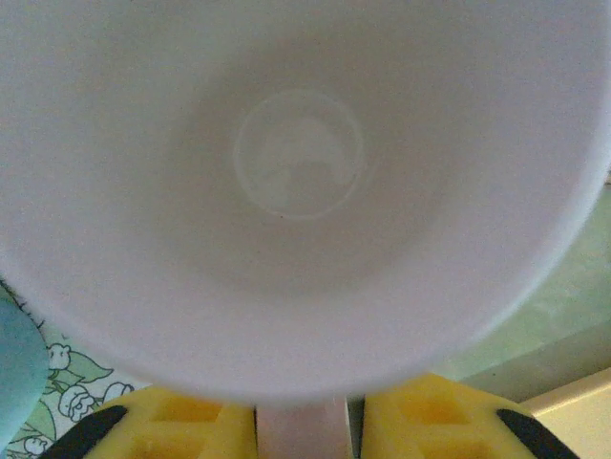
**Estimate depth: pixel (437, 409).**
about 0.065 m

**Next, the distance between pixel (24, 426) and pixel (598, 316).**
about 0.243 m

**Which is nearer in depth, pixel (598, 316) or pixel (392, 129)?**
pixel (392, 129)

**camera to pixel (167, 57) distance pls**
about 0.081 m

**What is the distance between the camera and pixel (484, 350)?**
about 0.153 m

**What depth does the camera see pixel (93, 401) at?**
about 0.156 m

